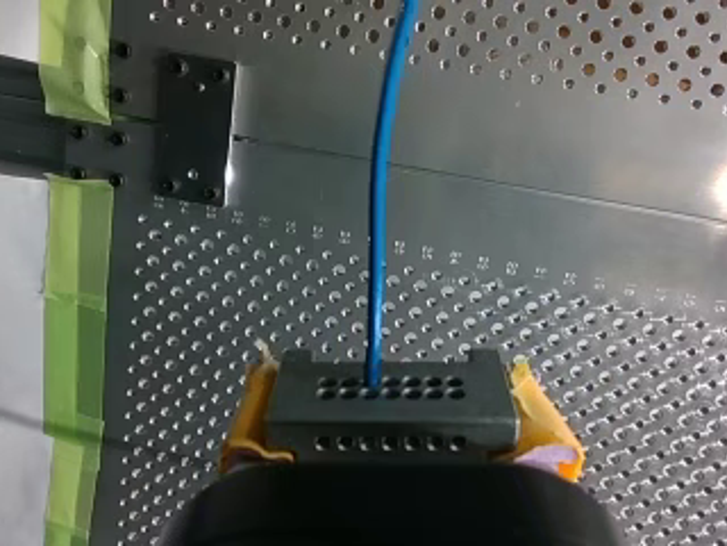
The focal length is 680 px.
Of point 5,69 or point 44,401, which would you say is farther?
point 44,401

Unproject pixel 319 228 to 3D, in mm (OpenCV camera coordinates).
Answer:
(-32, -32, 491)

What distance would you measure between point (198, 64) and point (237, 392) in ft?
0.790

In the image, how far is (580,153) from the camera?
0.449m

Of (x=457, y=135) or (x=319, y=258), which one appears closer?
(x=457, y=135)

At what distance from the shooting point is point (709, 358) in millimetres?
465

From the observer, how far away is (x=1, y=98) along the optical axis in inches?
20.07

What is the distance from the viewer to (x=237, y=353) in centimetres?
52.3

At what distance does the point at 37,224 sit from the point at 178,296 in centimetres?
11.9

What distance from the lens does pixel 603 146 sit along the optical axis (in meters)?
0.445

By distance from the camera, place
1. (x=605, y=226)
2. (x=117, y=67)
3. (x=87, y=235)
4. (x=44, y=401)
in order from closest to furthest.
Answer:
(x=605, y=226) → (x=117, y=67) → (x=87, y=235) → (x=44, y=401)

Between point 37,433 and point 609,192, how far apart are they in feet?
1.591

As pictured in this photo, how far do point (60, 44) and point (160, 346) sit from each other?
0.743ft

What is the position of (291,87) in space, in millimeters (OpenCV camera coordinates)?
(-49, -126, 471)

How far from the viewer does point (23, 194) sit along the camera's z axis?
52.2cm

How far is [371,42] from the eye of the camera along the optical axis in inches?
17.92

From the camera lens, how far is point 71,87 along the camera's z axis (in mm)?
494
